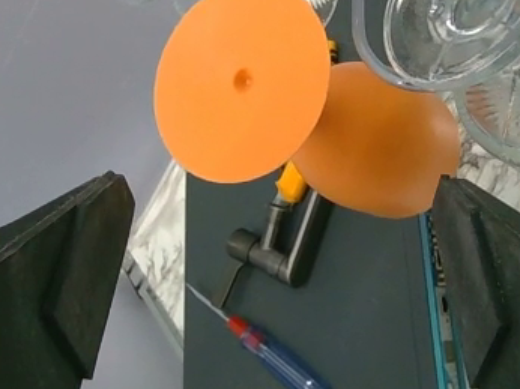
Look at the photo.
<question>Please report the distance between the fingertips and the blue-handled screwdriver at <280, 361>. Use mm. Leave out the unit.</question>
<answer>410</answer>
